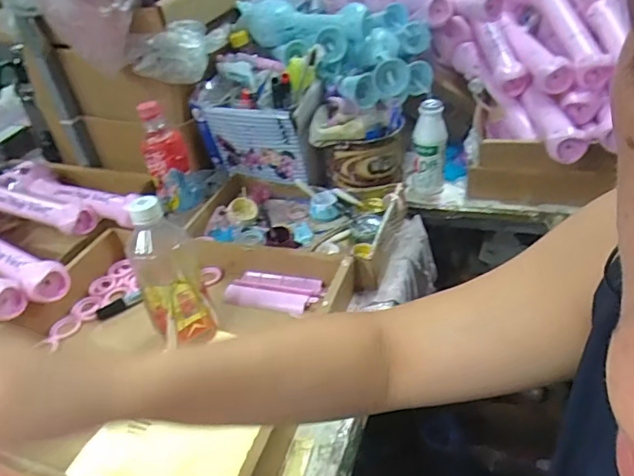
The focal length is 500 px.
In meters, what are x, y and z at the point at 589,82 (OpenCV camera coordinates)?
(0.385, -0.219, 0.711)

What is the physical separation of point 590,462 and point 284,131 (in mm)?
590

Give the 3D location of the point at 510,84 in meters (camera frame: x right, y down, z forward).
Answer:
(0.299, -0.238, 0.778)

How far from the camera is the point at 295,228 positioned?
2.538 ft

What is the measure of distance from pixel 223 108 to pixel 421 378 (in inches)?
21.89

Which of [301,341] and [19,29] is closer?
[301,341]

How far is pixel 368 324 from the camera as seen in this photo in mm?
371

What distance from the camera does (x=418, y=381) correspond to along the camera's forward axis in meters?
0.350

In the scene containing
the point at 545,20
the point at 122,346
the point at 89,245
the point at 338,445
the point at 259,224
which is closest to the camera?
the point at 338,445

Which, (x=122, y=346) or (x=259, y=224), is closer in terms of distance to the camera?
(x=122, y=346)

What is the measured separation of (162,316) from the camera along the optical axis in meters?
0.555

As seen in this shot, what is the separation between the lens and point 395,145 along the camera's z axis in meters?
0.772

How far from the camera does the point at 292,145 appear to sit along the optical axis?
76.7 cm

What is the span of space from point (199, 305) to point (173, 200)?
0.245 meters

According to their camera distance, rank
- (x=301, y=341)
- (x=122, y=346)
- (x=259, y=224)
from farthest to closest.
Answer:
(x=259, y=224) → (x=122, y=346) → (x=301, y=341)

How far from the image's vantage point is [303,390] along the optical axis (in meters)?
0.333

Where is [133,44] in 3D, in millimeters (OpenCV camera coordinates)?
(-261, -275, 717)

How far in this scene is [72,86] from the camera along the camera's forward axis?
0.818m

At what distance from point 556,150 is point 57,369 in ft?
2.048

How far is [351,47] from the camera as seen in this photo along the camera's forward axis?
0.816m

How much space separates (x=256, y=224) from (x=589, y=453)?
587 mm

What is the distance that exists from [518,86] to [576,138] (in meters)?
0.179

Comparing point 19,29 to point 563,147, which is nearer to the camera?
point 563,147
